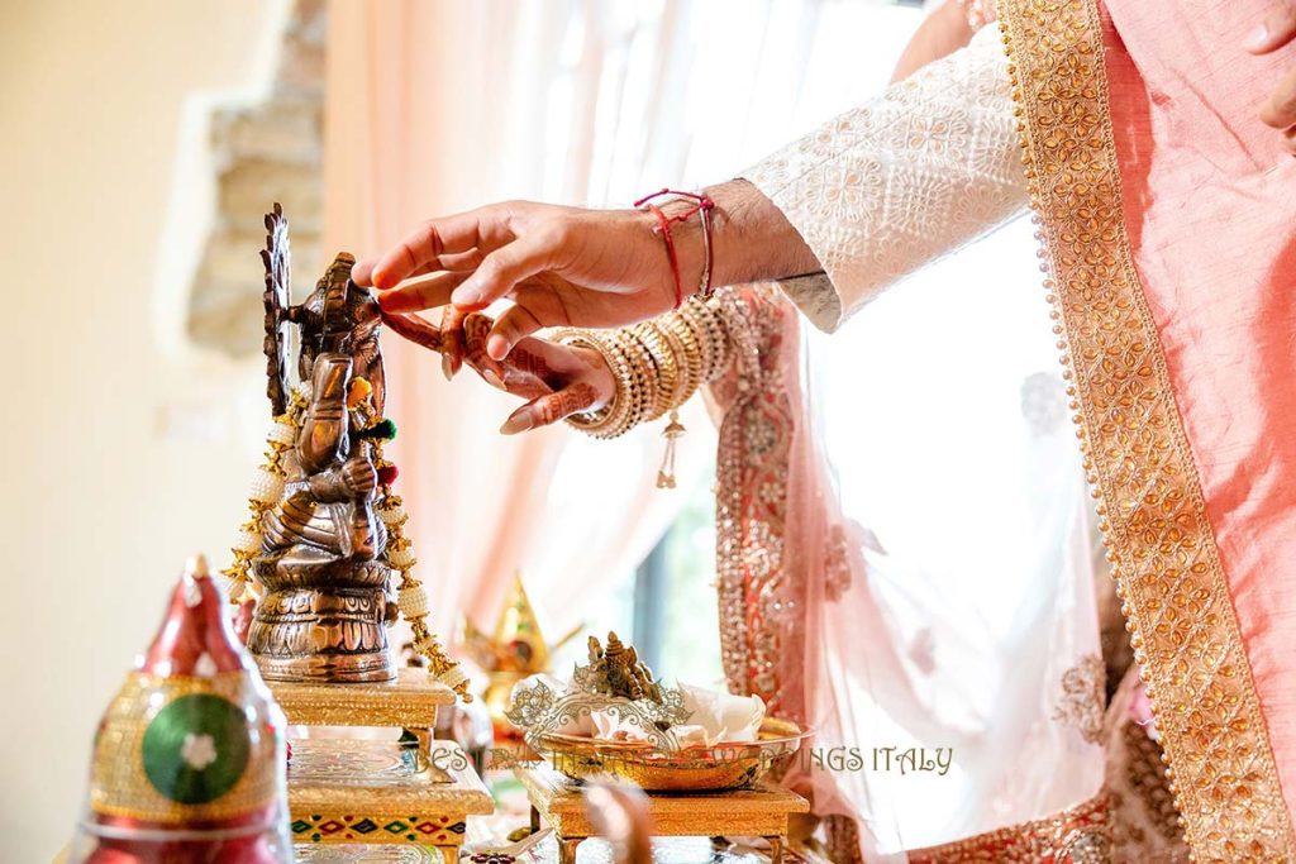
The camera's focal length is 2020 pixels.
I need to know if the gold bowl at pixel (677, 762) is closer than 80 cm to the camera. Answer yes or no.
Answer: no
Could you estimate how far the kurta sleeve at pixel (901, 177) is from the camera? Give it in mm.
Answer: 1249 mm
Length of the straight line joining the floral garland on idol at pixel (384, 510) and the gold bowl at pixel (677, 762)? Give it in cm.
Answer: 23.7 cm
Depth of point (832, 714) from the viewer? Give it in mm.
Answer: 1496 mm
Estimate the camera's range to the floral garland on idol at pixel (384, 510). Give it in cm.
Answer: 124.7 cm
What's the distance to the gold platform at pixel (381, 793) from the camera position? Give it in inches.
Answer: 45.2 in
